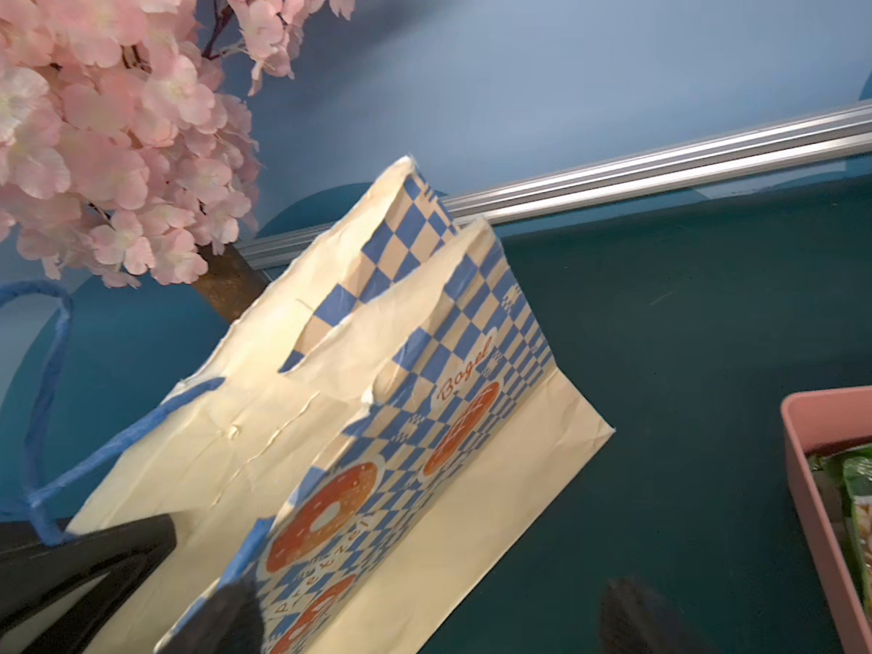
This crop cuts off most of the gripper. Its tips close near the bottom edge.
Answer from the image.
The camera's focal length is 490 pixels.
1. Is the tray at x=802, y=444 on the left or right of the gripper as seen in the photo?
right
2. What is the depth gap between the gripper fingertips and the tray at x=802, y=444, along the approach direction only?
20.5 centimeters
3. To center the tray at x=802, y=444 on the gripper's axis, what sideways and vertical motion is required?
right by 24.8 centimeters, then down by 11.2 centimeters
